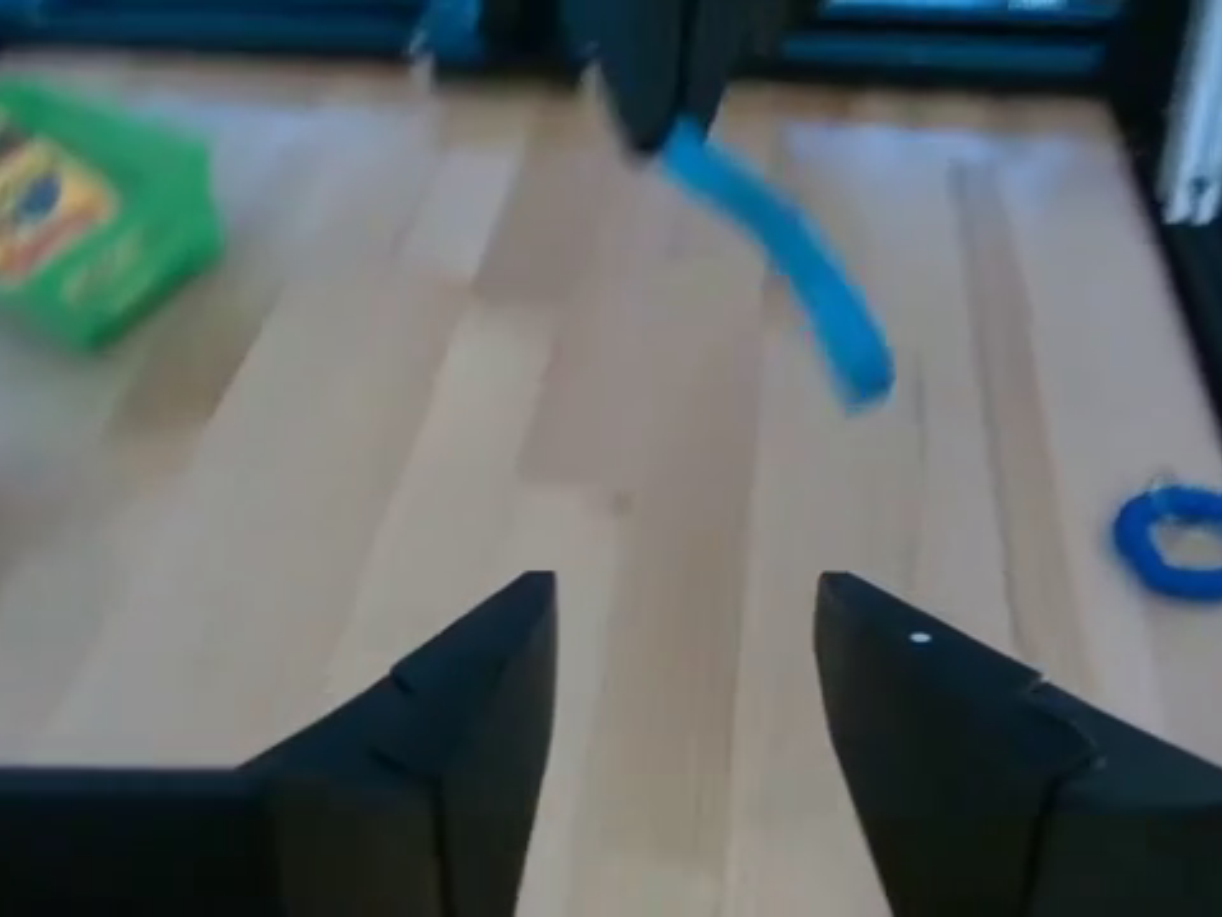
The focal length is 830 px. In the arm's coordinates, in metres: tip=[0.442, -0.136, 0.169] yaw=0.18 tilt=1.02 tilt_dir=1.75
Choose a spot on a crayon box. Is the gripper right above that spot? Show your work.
Crayon box: at (29, 189)
Where the gripper would land: (650, 889)
Gap right in the image ~ -0.294 m
Gap up in the image ~ 0.299 m
Image right, in the arm's axes = (cos(yaw), sin(yaw)) = (cos(0.18), sin(0.18)) = (0.984, 0.179)
Image up, in the arm's axes = (-sin(yaw), cos(yaw)) = (-0.179, 0.984)
Move = gap right * image right + gap up * image up = -0.294 * (0.984, 0.179) + 0.299 * (-0.179, 0.984) = (-0.343, 0.242) m
New position = tip + move = (0.442, -0.136) + (-0.343, 0.242) = (0.099, 0.106) m
Length of the move = sqrt((-0.343)**2 + 0.242**2) = 0.420 m
Lined up (within 0.02 m)? 0.420 >= 0.02, so no
